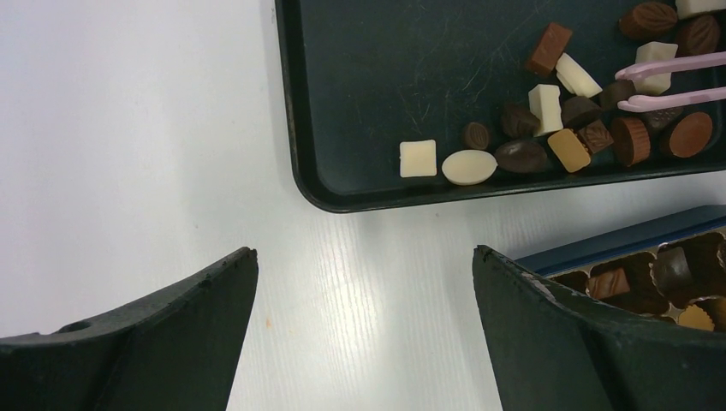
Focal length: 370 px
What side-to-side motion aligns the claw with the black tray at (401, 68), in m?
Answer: Right 0.030 metres
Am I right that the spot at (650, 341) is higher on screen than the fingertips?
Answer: No
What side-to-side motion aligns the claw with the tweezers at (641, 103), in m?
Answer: Right 0.197 metres
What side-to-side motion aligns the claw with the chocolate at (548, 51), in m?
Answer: Right 0.138 metres
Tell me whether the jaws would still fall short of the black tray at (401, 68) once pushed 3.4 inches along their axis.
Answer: Yes
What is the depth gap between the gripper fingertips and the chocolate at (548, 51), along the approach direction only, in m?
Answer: 0.184 metres
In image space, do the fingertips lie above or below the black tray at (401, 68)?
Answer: Below
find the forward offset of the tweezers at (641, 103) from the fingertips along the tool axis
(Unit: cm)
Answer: 14.0 centimetres
